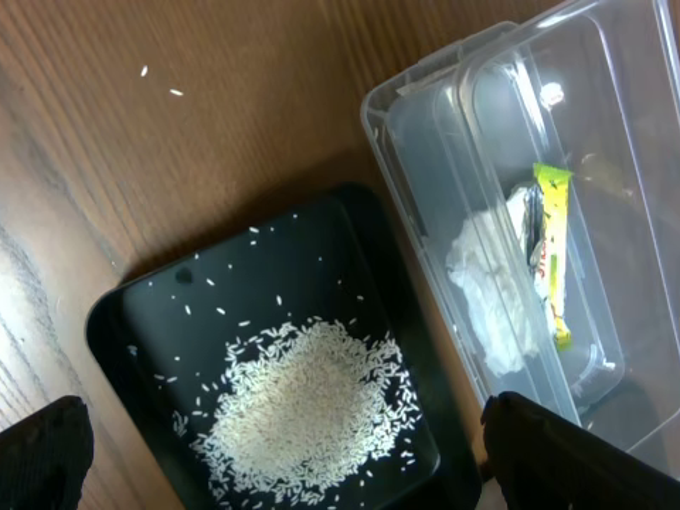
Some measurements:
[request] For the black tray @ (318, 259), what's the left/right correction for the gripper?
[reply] 2.3 cm to the right.
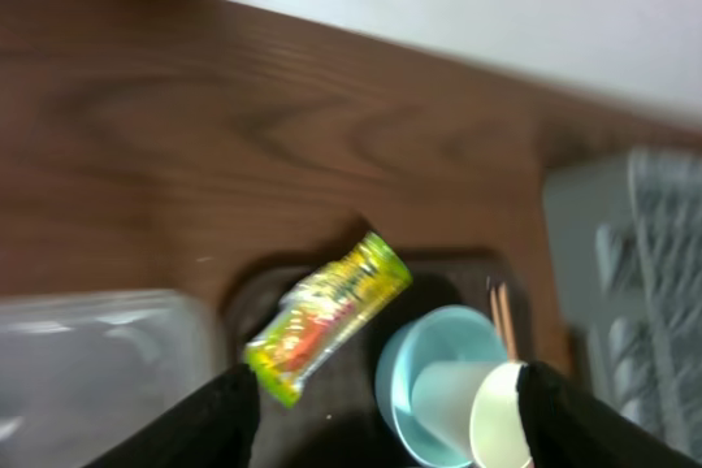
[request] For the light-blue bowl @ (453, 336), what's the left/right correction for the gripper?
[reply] 5.9 cm to the right.
